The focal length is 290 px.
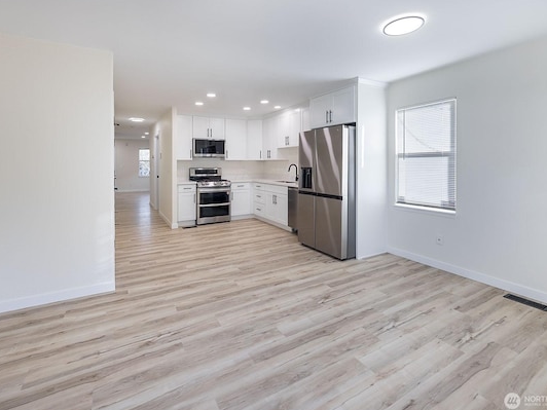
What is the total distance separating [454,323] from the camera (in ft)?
8.11

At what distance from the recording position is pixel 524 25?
8.11 feet

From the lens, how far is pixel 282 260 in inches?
156

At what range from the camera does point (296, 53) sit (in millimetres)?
2933

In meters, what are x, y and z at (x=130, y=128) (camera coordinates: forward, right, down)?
(9.13, -4.76, -2.52)

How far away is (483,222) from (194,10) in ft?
11.5

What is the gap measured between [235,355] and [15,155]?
2.52 m

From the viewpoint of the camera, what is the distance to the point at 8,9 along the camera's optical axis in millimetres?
1970

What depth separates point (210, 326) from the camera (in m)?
2.31

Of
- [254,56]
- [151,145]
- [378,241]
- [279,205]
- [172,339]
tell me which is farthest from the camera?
[151,145]

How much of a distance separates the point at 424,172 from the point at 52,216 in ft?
14.0

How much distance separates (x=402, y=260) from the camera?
13.2 feet

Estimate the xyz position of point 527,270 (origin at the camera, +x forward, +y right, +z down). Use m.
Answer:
(2.99, 2.49, 0.64)

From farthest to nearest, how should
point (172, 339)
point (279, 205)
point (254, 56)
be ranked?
point (279, 205) → point (254, 56) → point (172, 339)

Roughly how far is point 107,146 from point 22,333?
173 centimetres

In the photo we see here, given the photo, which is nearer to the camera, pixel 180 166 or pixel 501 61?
pixel 501 61

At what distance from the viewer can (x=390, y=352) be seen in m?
2.05

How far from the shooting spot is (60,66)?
98.7 inches

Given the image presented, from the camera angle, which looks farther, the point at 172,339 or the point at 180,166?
the point at 180,166

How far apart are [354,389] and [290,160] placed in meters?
5.12

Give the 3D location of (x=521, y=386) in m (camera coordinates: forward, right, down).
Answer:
(1.79, 1.45, 1.06)

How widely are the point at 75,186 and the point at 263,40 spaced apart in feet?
7.40

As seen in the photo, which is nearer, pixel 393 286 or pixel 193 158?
pixel 393 286
